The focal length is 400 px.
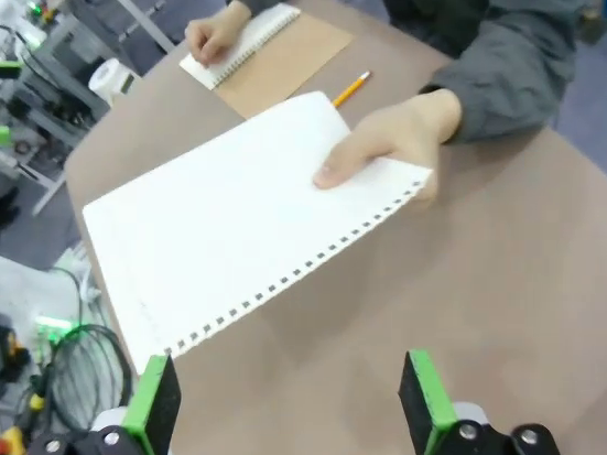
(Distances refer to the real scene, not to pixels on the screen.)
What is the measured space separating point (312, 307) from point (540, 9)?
16.64 inches

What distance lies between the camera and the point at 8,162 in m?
2.13

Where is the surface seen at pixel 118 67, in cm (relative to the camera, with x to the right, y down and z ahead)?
(-88.6, -78.5, 169.2)

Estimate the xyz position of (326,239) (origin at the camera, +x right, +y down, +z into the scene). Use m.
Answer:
(0.013, 0.007, 0.232)

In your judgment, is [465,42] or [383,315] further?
[465,42]

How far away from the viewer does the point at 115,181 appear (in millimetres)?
637

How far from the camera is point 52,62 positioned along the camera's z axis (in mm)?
1703

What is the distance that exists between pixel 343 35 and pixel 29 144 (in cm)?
297.2

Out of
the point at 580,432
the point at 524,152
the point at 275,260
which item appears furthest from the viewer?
the point at 524,152

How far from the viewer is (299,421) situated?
379 mm

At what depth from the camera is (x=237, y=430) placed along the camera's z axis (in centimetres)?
39.8

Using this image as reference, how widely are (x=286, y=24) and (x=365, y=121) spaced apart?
0.45 m

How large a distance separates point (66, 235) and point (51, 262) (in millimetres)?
198

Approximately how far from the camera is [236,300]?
0.21m

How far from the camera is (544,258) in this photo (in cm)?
35.0

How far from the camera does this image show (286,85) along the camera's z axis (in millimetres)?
562

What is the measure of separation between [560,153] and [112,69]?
1.92 meters

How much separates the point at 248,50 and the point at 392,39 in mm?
242

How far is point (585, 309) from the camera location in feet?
1.04

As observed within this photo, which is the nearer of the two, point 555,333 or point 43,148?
point 555,333

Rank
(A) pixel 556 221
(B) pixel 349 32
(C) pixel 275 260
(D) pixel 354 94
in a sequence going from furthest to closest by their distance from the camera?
(B) pixel 349 32 > (D) pixel 354 94 > (A) pixel 556 221 > (C) pixel 275 260

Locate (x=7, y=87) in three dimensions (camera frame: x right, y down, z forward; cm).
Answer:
(-161.9, -80.2, 167.9)

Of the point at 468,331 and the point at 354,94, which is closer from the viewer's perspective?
the point at 468,331
